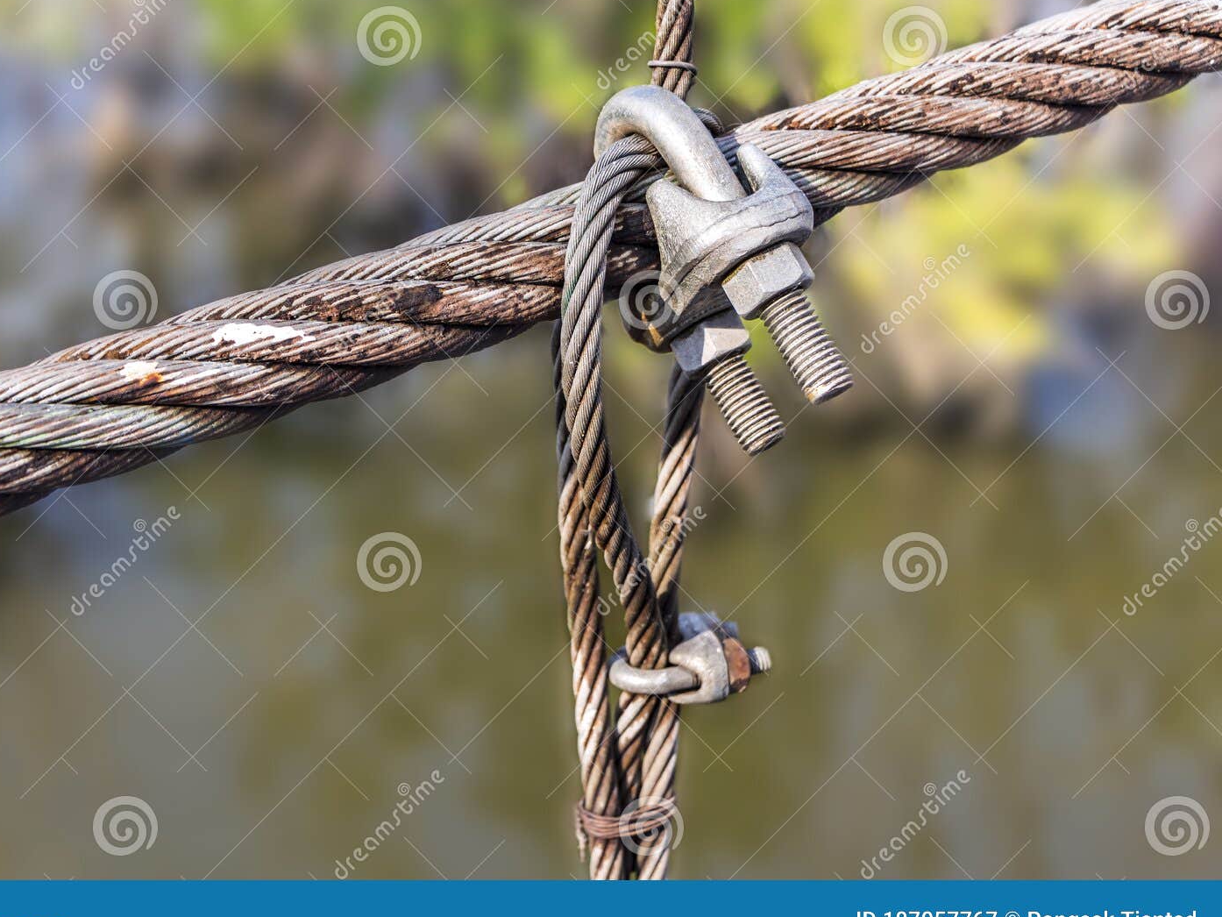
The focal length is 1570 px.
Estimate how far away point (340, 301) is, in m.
0.38
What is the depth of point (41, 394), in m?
0.37
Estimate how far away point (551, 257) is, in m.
0.39
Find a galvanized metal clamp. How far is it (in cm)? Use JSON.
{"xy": [726, 265], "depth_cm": 37.4}
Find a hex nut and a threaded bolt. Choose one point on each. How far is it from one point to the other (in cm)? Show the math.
Hex nut: pixel (766, 279), depth ≈ 37.3 cm
Threaded bolt: pixel (807, 346), depth ≈ 37.1 cm
Offset across the image ≈ 1.9 cm
Depth offset = 37.3 - 37.1 = 0.2 cm
Straight-line distance = √(offset across the image² + depth offset²) = √(1.9² + 0.2²) = 1.9 cm
